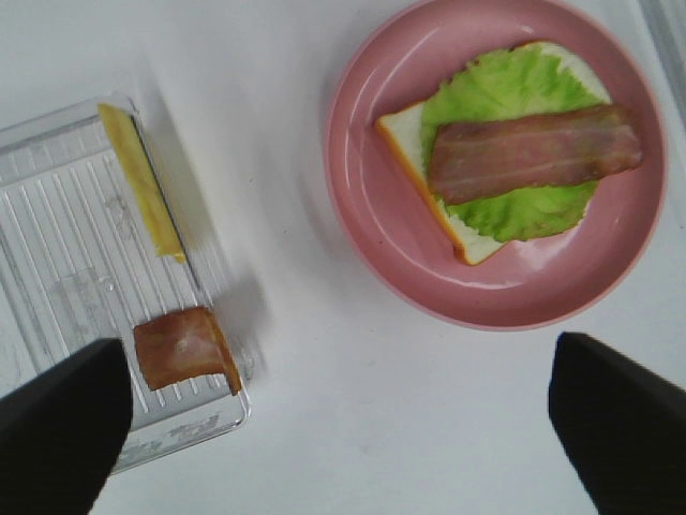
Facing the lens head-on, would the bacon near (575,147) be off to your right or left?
left

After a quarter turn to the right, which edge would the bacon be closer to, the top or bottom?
bottom

